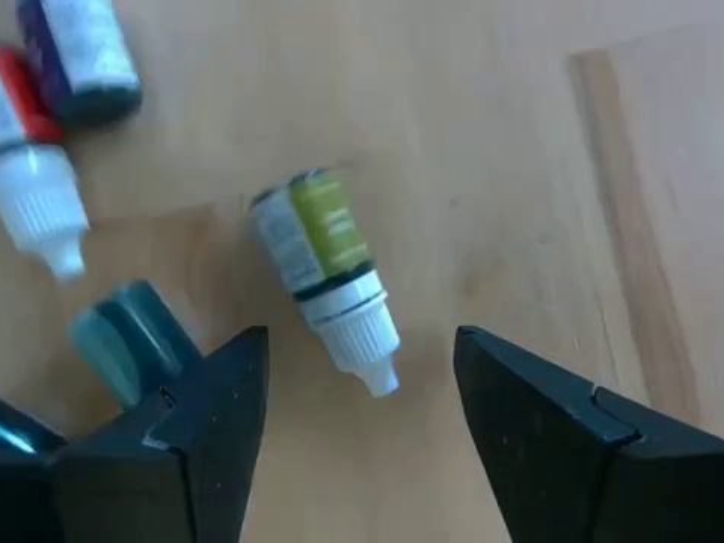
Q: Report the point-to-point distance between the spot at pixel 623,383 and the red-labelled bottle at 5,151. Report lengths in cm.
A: approximately 14.3 cm
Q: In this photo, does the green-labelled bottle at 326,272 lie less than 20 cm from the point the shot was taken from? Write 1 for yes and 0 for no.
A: 1
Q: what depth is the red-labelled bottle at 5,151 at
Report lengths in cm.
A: approximately 8.9 cm
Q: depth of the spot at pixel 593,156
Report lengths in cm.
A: approximately 11.8 cm
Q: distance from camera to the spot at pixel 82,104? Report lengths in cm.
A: approximately 9.3 cm
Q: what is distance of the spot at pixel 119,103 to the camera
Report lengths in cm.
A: approximately 9.8 cm
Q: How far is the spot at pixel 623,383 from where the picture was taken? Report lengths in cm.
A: approximately 12.0 cm
